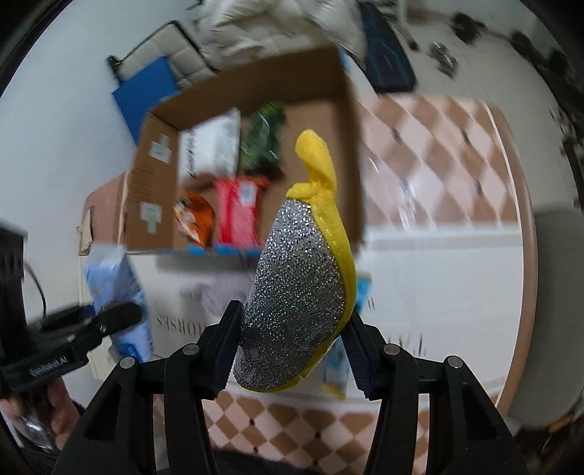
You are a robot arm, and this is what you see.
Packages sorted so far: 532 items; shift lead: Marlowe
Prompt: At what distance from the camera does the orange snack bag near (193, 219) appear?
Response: The depth of the orange snack bag near (193, 219) is 31.6 cm.

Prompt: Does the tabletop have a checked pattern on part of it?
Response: Yes, part of the tabletop has a brown and white checked pattern.

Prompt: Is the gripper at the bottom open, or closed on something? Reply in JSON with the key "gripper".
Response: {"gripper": "closed"}

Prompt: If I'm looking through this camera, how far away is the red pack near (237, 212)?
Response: The red pack near (237, 212) appears at a camera distance of 30.2 cm.

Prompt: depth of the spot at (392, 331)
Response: The spot at (392, 331) lies at roughly 26.2 cm from the camera.

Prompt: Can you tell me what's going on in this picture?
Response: A black gripper holds up a grey speckled item with a yellow edge over a table, with an open cardboard box of colourful packages behind it and another black gripper at the left.

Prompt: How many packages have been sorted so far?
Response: 532 items

